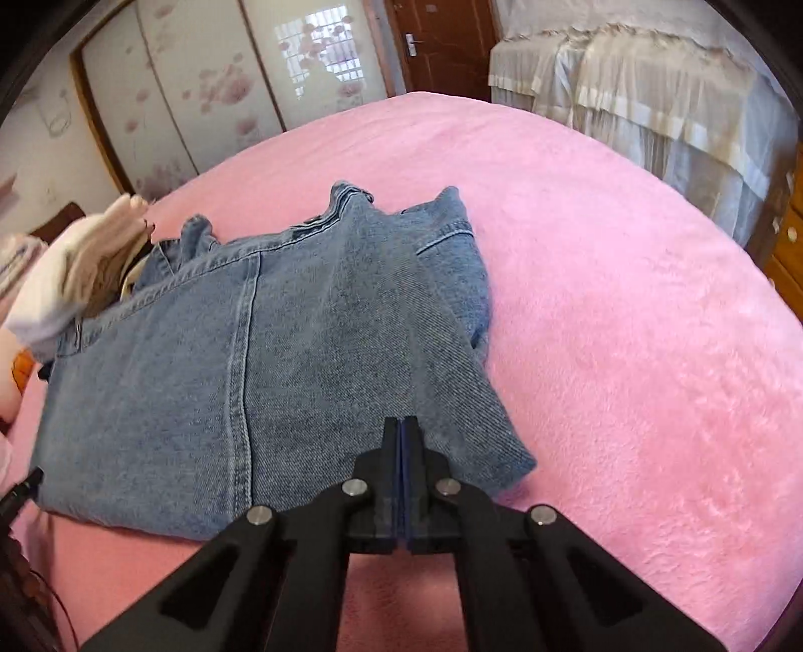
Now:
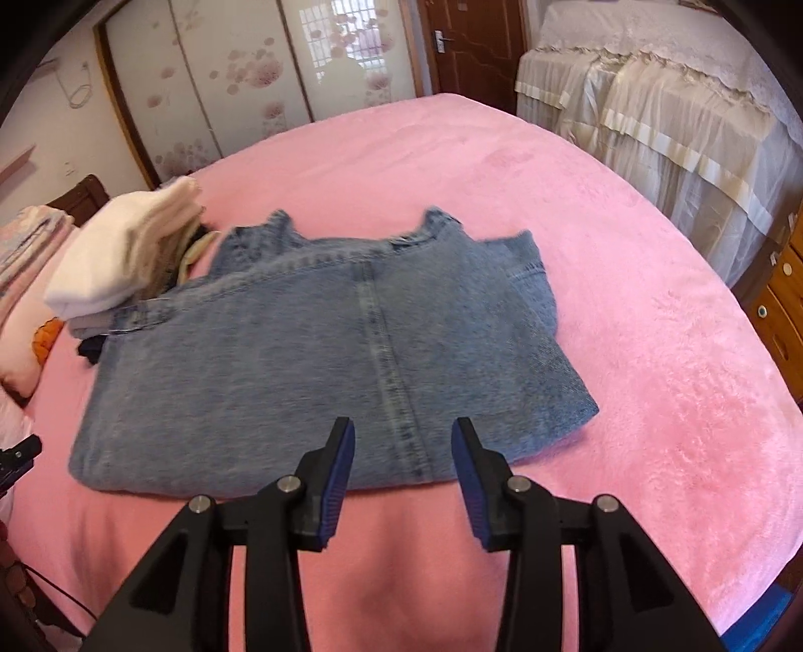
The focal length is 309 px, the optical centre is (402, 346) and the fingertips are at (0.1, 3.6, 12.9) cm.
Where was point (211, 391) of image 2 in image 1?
[99, 412]
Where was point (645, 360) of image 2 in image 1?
[639, 349]
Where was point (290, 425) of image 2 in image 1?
[143, 453]
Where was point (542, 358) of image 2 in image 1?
[439, 369]
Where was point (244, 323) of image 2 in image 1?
[140, 338]
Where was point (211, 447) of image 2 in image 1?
[90, 472]
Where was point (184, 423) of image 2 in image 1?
[79, 446]
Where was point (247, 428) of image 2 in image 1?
[112, 453]
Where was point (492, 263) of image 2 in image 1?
[396, 234]
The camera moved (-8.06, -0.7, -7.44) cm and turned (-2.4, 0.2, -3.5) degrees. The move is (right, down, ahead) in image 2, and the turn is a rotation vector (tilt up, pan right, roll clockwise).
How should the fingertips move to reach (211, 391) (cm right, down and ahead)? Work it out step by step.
In image 1: (99, 412)
Lens distortion: too large to triangulate
Depth by eye ≈ 22.6 cm
Right of the camera ≈ -16.3 cm
Down from the camera ≈ 3.9 cm
From the fingertips = (right, down, depth) − fingertips = (-16.3, 3.9, 22.6) − (0.1, 3.6, 12.9) = (-16.4, 0.3, 9.7) cm
Between the fingers? no
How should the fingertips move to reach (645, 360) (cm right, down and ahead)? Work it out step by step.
In image 1: (639, 349)
Lens distortion: large, but it mostly cancels out here
Corrected for the turn = (639, 349) rotated by (2.4, -0.2, 3.5) degrees = (637, 350)
Parallax in y = 350 − 360 = -10 px
Pixels from centre = 350 − 346 = 4 px
Depth = (focal length × move down − pixels from centre × move ahead) / parallax = (309 × (-0.7) − 4 × (-7.44)) / (-10) = (-216.3 − (-29.76)) / (-10) = -186.54 / (-10) = 18.7 cm
Right of the camera ≈ 19.1 cm
Down from the camera ≈ 1.1 cm
From the fingertips = (right, down, depth) − fingertips = (19.1, 1.1, 18.7) − (0.1, 3.6, 12.9) = (19.0, -2.5, 5.8) cm
Between the fingers? no
